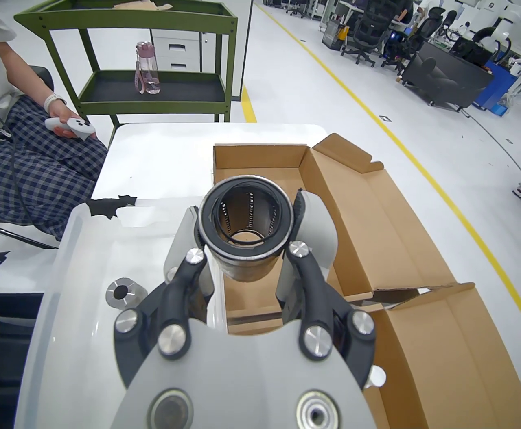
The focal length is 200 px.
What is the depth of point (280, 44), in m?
3.239
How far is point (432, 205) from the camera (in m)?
1.401
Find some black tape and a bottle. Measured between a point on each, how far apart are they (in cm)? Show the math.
Black tape: pixel (107, 206), depth ≈ 27.0 cm
Bottle: pixel (145, 51), depth ≈ 82.0 cm
Gap in the image plane ≈ 74.6 cm
Depth gap = 82.0 − 27.0 = 55.0 cm
Distance = √(gap in the image plane² + depth gap²) = √(74.6² + 55.0²) = 92.7 cm
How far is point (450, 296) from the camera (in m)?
0.337
